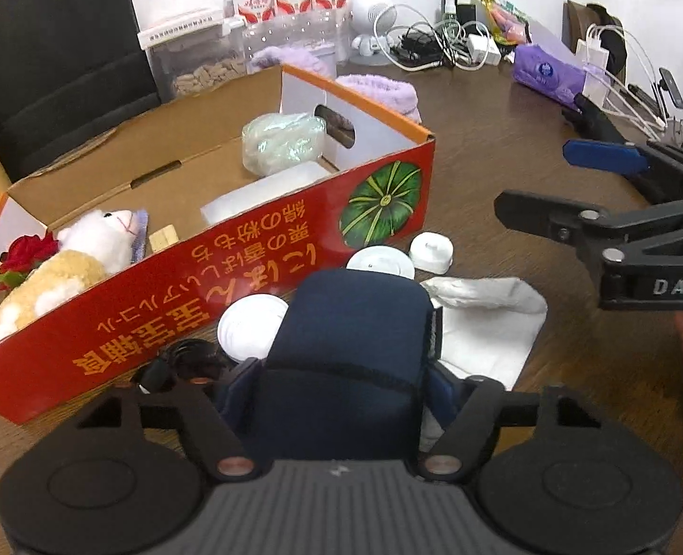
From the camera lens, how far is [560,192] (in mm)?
268

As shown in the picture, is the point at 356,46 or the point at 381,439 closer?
the point at 381,439

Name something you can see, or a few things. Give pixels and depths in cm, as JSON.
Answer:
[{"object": "plush toy", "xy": [59, 268], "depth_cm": 14.8}, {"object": "red cardboard box", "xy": [200, 291], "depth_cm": 16.8}, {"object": "white block", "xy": [258, 192], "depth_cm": 20.1}, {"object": "white cloth", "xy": [484, 324], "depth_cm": 17.4}]

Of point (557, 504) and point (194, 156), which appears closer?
point (557, 504)

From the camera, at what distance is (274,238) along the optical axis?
0.172 meters

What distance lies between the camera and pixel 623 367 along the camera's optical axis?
0.158 meters

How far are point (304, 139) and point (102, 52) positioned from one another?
300 millimetres

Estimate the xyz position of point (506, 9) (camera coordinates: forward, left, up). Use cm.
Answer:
(54.9, -36.5, 59.1)

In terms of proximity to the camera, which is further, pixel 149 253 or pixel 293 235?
pixel 149 253

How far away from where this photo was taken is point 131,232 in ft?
0.701

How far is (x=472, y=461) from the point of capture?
60 mm

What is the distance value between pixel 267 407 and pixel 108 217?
186mm

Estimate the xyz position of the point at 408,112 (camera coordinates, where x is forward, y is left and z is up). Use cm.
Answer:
(32.0, -6.6, 16.4)

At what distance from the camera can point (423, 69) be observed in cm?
49.7

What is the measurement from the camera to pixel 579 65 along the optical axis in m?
0.342

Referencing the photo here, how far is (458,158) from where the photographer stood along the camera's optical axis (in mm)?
303

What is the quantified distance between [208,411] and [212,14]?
0.394m

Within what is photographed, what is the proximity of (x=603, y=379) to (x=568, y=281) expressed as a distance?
7.3 centimetres
